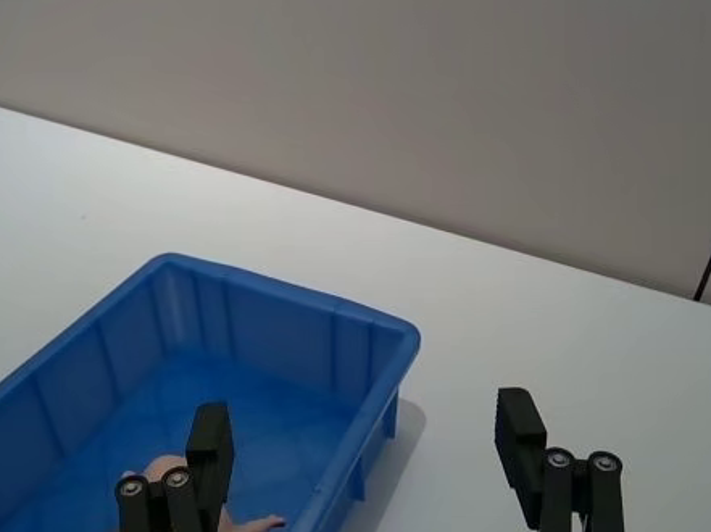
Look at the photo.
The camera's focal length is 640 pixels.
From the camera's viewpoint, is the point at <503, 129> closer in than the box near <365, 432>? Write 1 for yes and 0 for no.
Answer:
0
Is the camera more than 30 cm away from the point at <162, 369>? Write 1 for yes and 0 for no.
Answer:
1
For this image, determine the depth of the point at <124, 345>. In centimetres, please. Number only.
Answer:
37.7
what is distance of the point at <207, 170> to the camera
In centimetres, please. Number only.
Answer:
63.3
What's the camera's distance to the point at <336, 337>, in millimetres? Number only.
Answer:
369
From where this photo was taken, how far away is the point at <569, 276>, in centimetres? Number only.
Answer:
50.8
